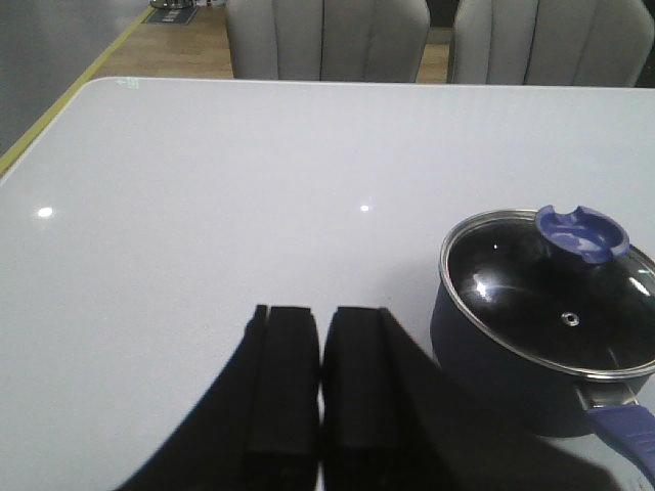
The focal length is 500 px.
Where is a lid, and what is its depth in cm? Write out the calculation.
Position in the image: (574, 319)
Endpoints: (547, 207), (547, 365)
Size in pixels = 365 - 207 = 158 px
Actual size ≈ 11.2 cm
Distance from the camera = focal length × actual size / size in pixels = 500 × 11.2 / 158 = 35.4 cm
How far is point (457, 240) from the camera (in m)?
0.41
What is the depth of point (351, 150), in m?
0.69
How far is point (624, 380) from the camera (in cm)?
31.2
